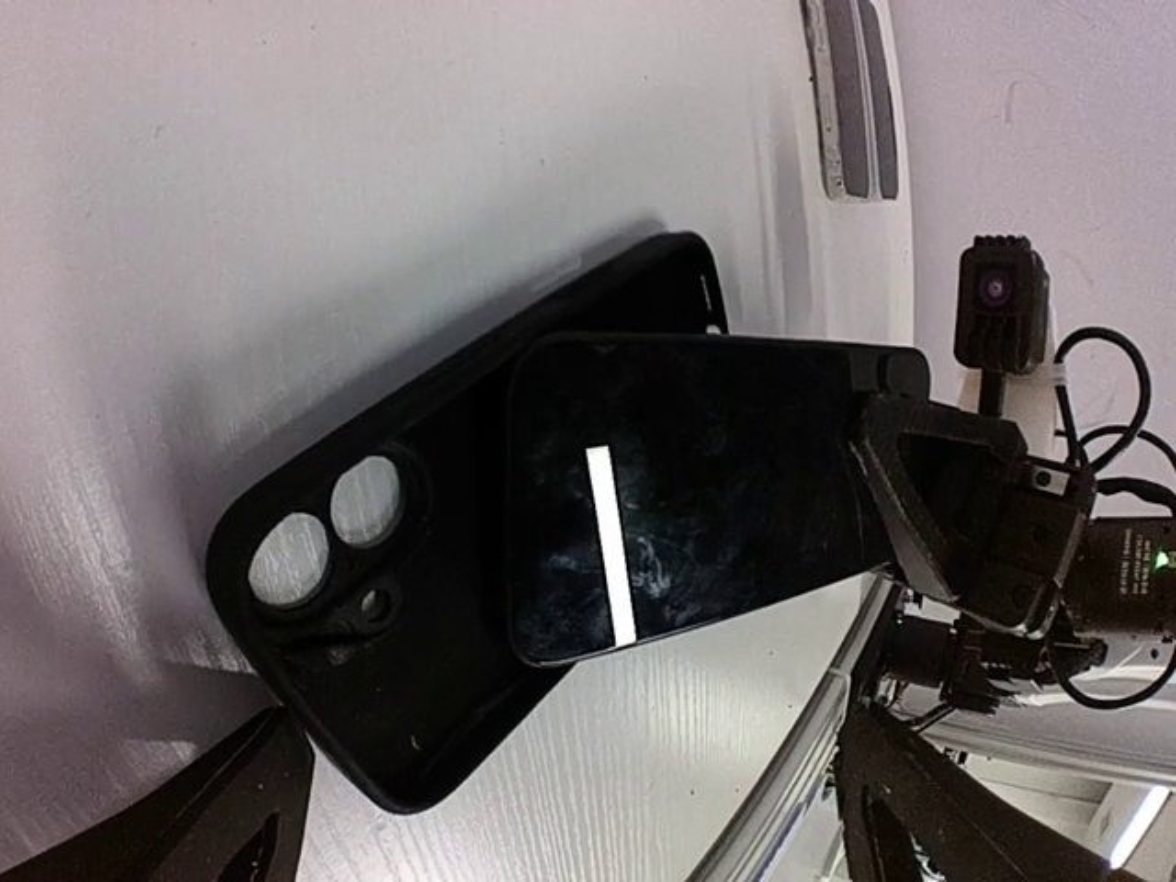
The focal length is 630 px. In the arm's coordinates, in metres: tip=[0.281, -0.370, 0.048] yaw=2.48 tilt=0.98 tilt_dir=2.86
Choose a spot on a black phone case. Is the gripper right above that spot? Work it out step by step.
Black phone case: pixel (407, 693)
Spot straight below the gripper: (426, 688)
Gap right in the image ~ -0.004 m
Gap up in the image ~ 0.001 m
Image right, in the arm's axes = (cos(yaw), sin(yaw)) = (cos(2.48), sin(2.48)) = (-0.789, 0.614)
Image up, in the arm's axes = (-sin(yaw), cos(yaw)) = (-0.614, -0.789)
Move = gap right * image right + gap up * image up = -0.004 * (-0.789, 0.614) + 0.001 * (-0.614, -0.789) = (0.003, -0.003) m
New position = tip + move = (0.281, -0.370) + (0.003, -0.003) = (0.284, -0.373) m
Distance to move = sqrt(0.003**2 + (-0.003)**2) = 0.004 m
Lined up (within 0.02 m)? 0.004 < 0.02, so yes
